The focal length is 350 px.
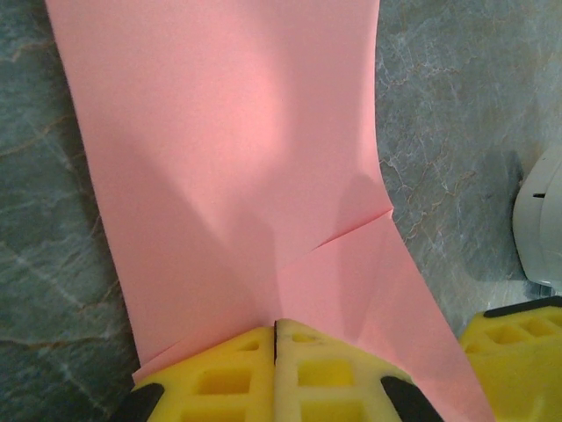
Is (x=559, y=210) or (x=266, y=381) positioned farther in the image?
(x=559, y=210)

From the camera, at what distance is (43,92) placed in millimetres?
62

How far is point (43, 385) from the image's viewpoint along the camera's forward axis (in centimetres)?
6.2

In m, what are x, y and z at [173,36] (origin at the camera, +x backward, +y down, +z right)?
(-0.075, -0.038, -0.023)

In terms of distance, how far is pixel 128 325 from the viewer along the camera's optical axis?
7.2 cm

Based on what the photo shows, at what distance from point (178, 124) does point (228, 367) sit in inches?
2.10

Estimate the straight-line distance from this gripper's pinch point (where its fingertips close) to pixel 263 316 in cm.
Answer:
0.8

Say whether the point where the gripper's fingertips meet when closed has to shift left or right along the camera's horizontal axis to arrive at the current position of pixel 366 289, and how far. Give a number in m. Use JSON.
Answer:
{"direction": "right", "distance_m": 0.031}

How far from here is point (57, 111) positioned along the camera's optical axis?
6.3 cm

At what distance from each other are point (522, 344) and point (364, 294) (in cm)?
5.7

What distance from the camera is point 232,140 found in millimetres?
87

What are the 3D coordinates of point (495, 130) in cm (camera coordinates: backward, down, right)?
(-21.1, -5.0, 13.5)

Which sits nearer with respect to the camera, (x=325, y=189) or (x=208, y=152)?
(x=208, y=152)

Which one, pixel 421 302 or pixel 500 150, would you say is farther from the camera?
pixel 500 150

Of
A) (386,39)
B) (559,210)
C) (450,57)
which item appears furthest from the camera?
(559,210)

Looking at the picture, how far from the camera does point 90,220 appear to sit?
0.220 feet

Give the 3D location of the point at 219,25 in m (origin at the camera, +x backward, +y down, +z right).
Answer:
(-0.083, -0.045, -0.014)

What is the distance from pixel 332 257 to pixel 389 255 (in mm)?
33

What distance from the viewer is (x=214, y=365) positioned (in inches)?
2.80

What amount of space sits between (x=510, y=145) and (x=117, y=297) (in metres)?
0.26

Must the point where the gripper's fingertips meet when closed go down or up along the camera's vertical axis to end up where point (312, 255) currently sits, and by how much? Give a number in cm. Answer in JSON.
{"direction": "up", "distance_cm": 2.1}

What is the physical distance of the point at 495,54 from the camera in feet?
0.69

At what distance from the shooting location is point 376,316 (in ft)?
0.42

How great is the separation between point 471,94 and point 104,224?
0.19 m

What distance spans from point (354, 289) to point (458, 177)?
0.10 meters

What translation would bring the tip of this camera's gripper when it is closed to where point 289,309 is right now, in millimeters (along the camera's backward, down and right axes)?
(-7, -7, 2)

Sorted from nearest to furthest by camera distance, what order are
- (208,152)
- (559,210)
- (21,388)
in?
(21,388) < (208,152) < (559,210)
